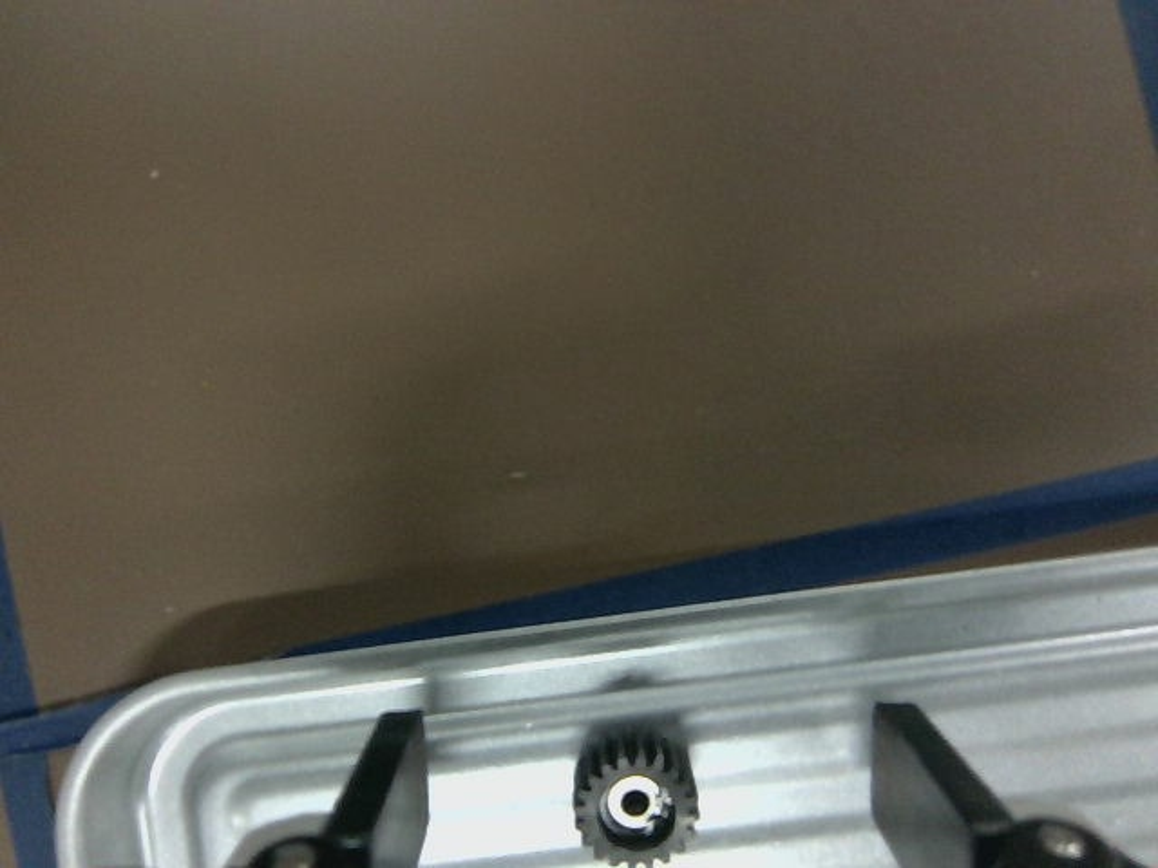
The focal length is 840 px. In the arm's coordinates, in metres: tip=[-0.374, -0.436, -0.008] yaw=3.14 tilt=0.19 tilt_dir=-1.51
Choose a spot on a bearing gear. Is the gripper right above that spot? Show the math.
Bearing gear: at (637, 803)
Spot straight below the gripper: (644, 736)
Gap right in the picture ≈ -0.002 m
Gap up in the picture ≈ -0.010 m
Picture right, in the arm's axes = (cos(yaw), sin(yaw)) = (cos(3.14), sin(3.14)) = (-1.000, 0.002)
Picture up, in the arm's axes = (-sin(yaw), cos(yaw)) = (-0.002, -1.000)
Move = gap right * picture right + gap up * picture up = -0.002 * (-1.000, 0.002) + (-0.010) * (-0.002, -1.000) = (0.002, 0.010) m
Goal = tip + move = (-0.374, -0.436) + (0.002, 0.010) = (-0.372, -0.426) m
Length of the move = sqrt(0.002^2 + 0.010^2) = 0.010 m
Lined up (within 0.02 m)? 0.010 < 0.02, so yes
